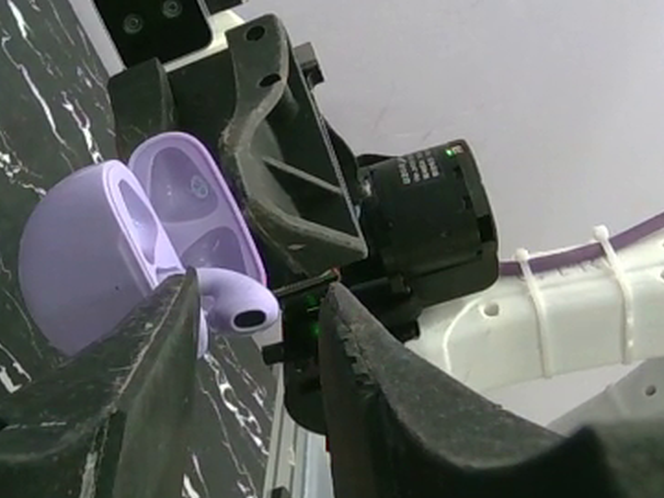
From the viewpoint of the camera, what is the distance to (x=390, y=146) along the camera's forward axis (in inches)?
26.68

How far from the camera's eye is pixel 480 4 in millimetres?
625

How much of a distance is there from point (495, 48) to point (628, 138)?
14.7 cm

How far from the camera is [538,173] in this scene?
68.6 cm

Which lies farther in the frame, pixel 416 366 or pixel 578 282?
pixel 578 282

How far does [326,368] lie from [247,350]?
22.47 inches

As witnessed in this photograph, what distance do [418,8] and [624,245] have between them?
32.8cm

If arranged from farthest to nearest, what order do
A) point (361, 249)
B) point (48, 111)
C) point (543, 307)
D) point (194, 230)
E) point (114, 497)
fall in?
point (48, 111), point (543, 307), point (361, 249), point (194, 230), point (114, 497)

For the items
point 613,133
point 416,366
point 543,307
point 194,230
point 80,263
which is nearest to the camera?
point 416,366

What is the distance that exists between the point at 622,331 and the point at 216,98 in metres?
0.236

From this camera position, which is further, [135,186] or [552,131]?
[552,131]

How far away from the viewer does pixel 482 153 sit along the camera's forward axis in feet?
2.220

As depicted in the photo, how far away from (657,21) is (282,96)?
0.500 meters

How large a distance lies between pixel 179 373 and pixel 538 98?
60.0 cm

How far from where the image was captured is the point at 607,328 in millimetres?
372

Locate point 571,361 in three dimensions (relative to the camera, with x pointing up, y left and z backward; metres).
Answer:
(-0.056, -0.120, -0.381)

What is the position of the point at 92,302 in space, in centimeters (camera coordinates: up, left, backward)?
(-1.1, 5.0, -14.9)

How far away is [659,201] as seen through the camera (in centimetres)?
69.4

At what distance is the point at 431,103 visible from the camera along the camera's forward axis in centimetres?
66.1

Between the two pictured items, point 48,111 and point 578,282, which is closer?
point 578,282

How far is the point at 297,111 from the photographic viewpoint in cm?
25.6

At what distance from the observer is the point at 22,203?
0.399m

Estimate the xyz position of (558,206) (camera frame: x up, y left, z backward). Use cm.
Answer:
(4.1, -21.1, -69.9)
